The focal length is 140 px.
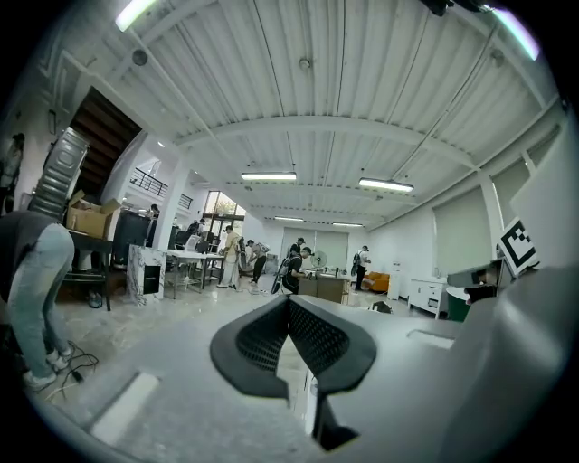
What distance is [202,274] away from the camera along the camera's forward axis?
2586 millimetres

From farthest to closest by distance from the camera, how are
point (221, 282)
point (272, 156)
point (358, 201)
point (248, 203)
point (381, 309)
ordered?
point (248, 203), point (358, 201), point (221, 282), point (272, 156), point (381, 309)

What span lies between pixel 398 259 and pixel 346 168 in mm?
3682

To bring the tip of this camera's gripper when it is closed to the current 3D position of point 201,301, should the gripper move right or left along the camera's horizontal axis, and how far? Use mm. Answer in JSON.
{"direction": "left", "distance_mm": 1575}

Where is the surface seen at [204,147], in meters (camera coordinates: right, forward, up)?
(-1.721, 2.260, 1.637)

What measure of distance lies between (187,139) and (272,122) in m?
1.644

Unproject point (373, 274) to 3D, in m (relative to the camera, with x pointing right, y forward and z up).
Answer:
(3.252, 4.684, -1.779)

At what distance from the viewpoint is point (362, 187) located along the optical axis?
10.427 feet

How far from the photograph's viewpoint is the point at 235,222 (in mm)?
5110

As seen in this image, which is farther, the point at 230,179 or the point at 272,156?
the point at 230,179

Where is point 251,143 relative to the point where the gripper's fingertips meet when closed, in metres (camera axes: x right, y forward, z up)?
(-0.696, 2.069, 1.593)

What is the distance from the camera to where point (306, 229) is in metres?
5.272

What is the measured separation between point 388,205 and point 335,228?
6.854ft

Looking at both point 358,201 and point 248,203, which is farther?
point 248,203

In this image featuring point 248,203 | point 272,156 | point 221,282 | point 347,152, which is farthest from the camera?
point 248,203

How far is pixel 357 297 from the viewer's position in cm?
370.2

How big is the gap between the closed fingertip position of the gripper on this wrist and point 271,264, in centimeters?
545.8

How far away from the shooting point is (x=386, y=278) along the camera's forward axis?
4.095 metres

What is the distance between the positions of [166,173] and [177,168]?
20.256ft

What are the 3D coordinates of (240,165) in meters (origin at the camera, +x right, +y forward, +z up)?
(-1.132, 2.892, 1.452)

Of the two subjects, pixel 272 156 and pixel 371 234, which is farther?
pixel 371 234

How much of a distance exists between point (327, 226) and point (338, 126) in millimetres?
4091

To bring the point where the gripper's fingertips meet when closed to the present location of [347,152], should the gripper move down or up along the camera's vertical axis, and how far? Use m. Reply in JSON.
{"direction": "up", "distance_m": 1.406}

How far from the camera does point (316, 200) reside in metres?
4.282

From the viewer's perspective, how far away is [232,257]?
10.778 ft

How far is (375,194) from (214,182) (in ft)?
13.916

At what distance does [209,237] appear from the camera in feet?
15.073
